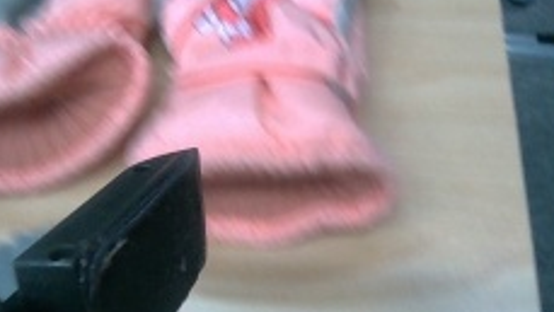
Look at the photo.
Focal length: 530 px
(1) How far is the surface at (141, 56) located from the surface at (93, 303) (inches)? Leave out the unit.
Solution: 6.9
(2) i need the depth for the surface at (141, 56)
I need it in inches. Leave out the unit.
Solution: 9.0
(3) Which one's nearer, the surface at (156, 81) or the surface at (93, 303)?
Solution: surface at (93, 303)
(4) I want to know how far the surface at (465, 189) is from the camera. I need it in inches. Leave out the unit.
Solution: 8.6
